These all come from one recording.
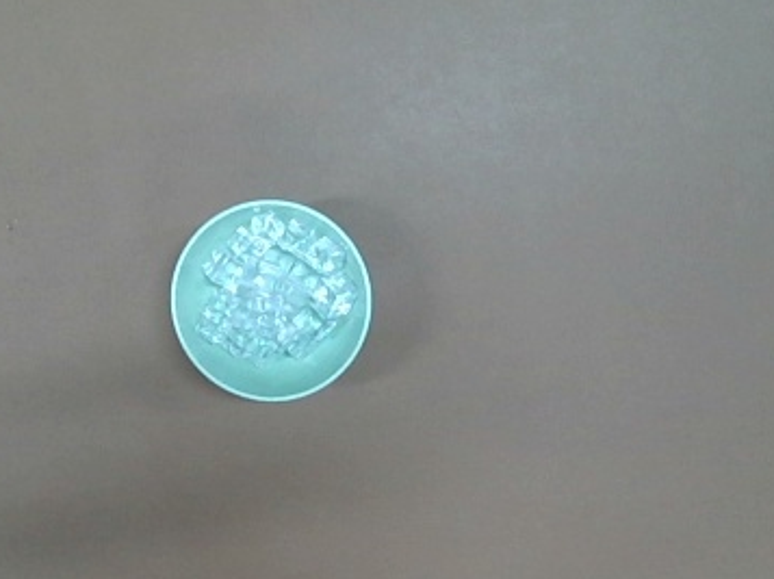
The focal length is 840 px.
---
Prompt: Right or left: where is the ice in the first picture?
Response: Left

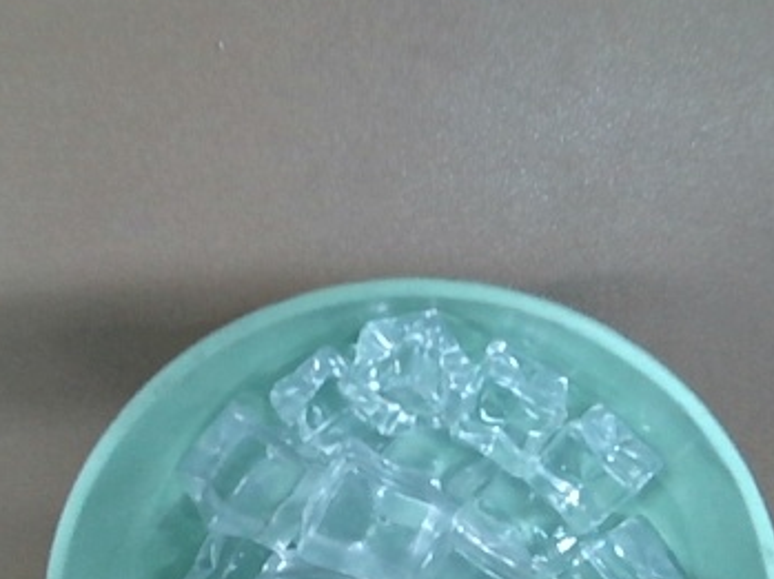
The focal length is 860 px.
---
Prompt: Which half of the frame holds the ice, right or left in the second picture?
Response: Right

